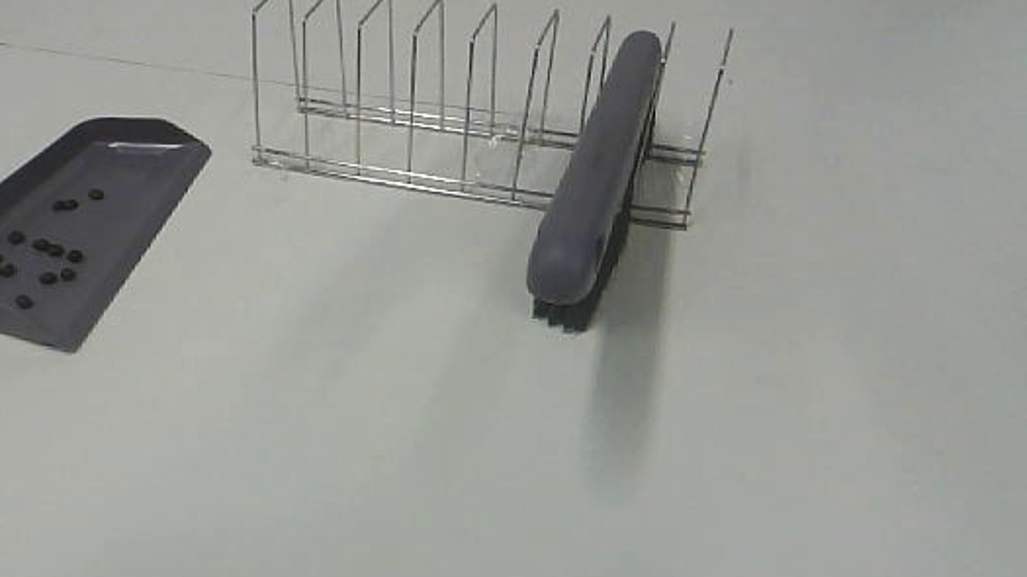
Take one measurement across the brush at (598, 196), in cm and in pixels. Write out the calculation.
Actual size ≈ 17.7 cm
Opposite edges: (544, 319), (662, 55)
Apparent size = √((662 − 544)² + (319 − 55)²) = 289 px
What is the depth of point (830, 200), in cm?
65.3
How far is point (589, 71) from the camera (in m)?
0.758
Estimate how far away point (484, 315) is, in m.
0.567
